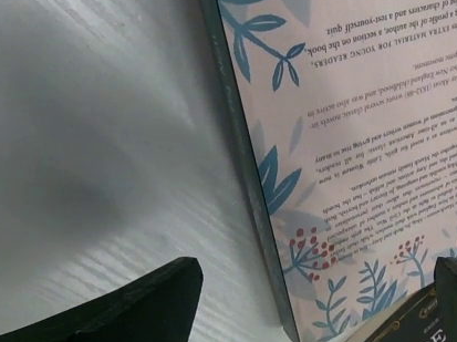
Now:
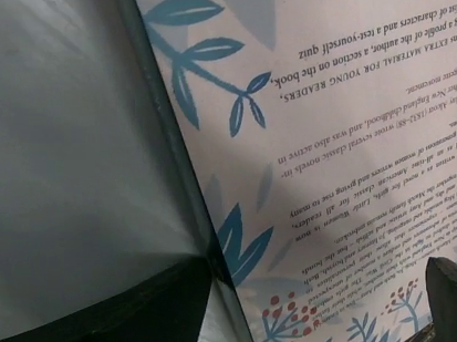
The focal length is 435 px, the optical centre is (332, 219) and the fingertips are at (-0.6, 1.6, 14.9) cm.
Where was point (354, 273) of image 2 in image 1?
[367, 221]
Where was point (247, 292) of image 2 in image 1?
[278, 221]
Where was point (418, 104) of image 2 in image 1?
[424, 79]
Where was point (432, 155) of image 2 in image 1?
[436, 124]
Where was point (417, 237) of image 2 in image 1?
[423, 197]
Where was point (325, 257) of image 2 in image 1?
[342, 201]
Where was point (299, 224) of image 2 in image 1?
[322, 169]
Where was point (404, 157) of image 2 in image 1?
[411, 123]
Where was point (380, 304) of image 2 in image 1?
[389, 254]
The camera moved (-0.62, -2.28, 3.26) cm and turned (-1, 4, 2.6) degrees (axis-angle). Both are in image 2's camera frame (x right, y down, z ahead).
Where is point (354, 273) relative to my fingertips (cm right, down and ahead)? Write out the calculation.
Match in image 1: (367, 221)
Lens distortion: small
With the camera's turn undone = (367, 221) rotated by (1, -4, -2.6) degrees = (336, 213)
Shift in y = 213 - 273 = -60 px
Pixels from centre = 213 - 219 = -6 px
Depth = (focal length * move down - pixels from centre * move ahead) / shift = (435 * (-2.28) - (-6) * 3.26) / (-60) = (-991.8 - (-19.56)) / (-60) = -972.24 / (-60) = 16.2 cm
Right of the camera = (x - centre x) * depth / focal length = (354 - 332) * 16.2 / 435 = 0.8 cm
Down from the camera = (y - centre y) * depth / focal length = (273 - 219) * 16.2 / 435 = 2.0 cm
Offset = (right, down, depth) - fingertips = (0.8, 2.0, 16.2) - (-0.6, 1.6, 14.9) = (1.4, 0.4, 1.3) cm
Between the fingers? maybe
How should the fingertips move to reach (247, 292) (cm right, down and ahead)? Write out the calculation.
Match in image 1: (278, 221)
Lens distortion: small
With the camera's turn undone = (278, 221) rotated by (1, -4, -2.6) degrees = (247, 217)
Shift in y = 217 - 292 = -75 px
Pixels from centre = 217 - 219 = -2 px
Depth = (focal length * move down - pixels from centre * move ahead) / shift = (435 * (-2.28) - (-2) * 3.26) / (-75) = (-991.8 - (-6.52)) / (-75) = -985.28 / (-75) = 13.1 cm
Right of the camera = (x - centre x) * depth / focal length = (247 - 332) * 13.1 / 435 = -2.6 cm
Down from the camera = (y - centre y) * depth / focal length = (292 - 219) * 13.1 / 435 = 2.2 cm
Offset = (right, down, depth) - fingertips = (-2.6, 2.2, 13.1) - (-0.6, 1.6, 14.9) = (-2.0, 0.6, -1.8) cm
Between the fingers? maybe
